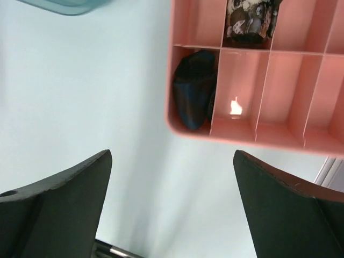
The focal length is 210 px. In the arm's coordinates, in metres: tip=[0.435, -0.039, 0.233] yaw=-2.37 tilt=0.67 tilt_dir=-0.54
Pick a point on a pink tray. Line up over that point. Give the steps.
Pink tray: at (279, 137)
Where the gripper would land: (194, 119)
Offset right in the image ≈ 0.114 m
Offset up in the image ≈ -0.027 m
Image right, in the arm's axes = (cos(yaw), sin(yaw)) = (cos(-2.37), sin(-2.37)) = (-0.717, -0.697)
Image up, in the arm's axes = (-sin(yaw), cos(yaw)) = (0.697, -0.717)
Move = offset right · image right + offset up · image up = 0.114 · (-0.717, -0.697) + (-0.027) · (0.697, -0.717) = (-0.101, -0.060) m
Goal = tip + move = (0.435, -0.039) + (-0.101, -0.060) = (0.334, -0.099) m
Distance to move = √((-0.101)² + (-0.060)²) = 0.117 m
Lined up already (within 0.02 m)? 0.117 ≥ 0.02, so no
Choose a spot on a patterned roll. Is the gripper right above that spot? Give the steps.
Patterned roll: at (248, 21)
Where the gripper would land: (194, 119)
Offset right in the image ≈ 0.059 m
Offset up in the image ≈ 0.112 m
Image right, in the arm's axes = (cos(yaw), sin(yaw)) = (cos(-2.37), sin(-2.37)) = (-0.717, -0.697)
Image up, in the arm's axes = (-sin(yaw), cos(yaw)) = (0.697, -0.717)
Move = offset right · image right + offset up · image up = 0.059 · (-0.717, -0.697) + 0.112 · (0.697, -0.717) = (0.036, -0.121) m
Goal = tip + move = (0.435, -0.039) + (0.036, -0.121) = (0.471, -0.160) m
Distance to move = √(0.036² + (-0.121)²) = 0.126 m
Lined up (within 0.02 m)? 0.126 ≥ 0.02, so no
